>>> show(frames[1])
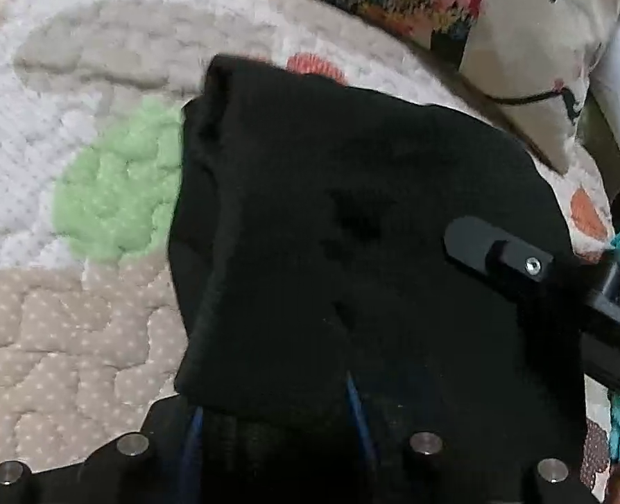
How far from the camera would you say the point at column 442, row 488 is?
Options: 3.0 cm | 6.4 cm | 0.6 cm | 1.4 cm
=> 6.4 cm
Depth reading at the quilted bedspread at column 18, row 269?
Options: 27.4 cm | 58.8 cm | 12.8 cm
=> 12.8 cm
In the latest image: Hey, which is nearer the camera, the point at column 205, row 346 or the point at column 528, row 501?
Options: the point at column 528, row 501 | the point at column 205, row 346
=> the point at column 528, row 501
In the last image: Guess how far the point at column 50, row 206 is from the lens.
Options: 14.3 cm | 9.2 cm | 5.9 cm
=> 14.3 cm
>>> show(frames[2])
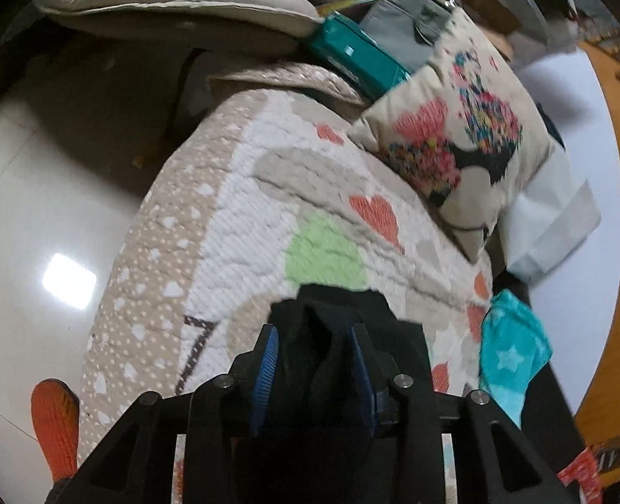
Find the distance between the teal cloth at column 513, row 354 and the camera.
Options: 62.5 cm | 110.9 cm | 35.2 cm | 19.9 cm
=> 35.2 cm
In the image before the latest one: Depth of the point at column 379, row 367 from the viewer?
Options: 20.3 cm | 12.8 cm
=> 12.8 cm
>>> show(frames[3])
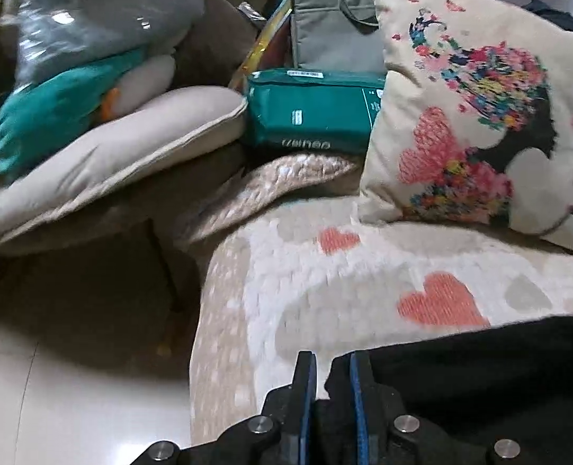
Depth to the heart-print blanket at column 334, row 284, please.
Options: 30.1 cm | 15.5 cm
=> 30.1 cm
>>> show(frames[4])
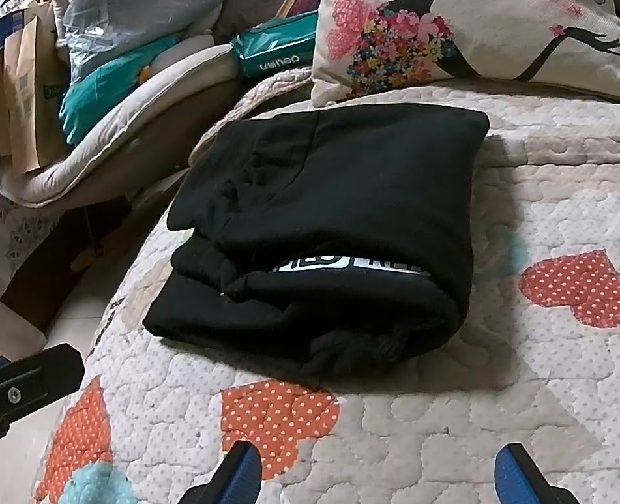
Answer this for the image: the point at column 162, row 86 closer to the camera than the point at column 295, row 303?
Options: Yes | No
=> No
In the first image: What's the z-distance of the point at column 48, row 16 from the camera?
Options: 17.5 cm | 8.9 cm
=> 17.5 cm
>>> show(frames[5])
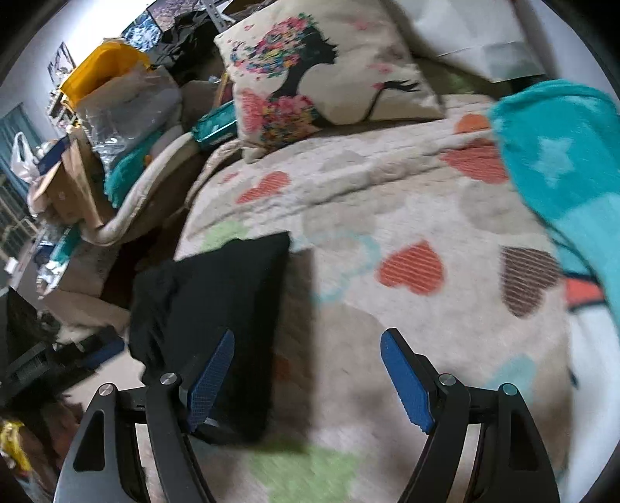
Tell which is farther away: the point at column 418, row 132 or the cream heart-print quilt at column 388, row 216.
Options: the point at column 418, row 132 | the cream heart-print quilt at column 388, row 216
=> the point at column 418, row 132
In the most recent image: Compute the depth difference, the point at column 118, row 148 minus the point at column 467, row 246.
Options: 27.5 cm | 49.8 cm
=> 27.5 cm
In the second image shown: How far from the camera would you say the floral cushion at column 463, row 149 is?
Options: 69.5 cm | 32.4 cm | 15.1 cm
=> 32.4 cm
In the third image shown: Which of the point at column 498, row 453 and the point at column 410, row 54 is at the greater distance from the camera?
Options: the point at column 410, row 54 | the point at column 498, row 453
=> the point at column 410, row 54
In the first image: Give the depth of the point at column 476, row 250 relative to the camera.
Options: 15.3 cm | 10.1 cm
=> 15.3 cm
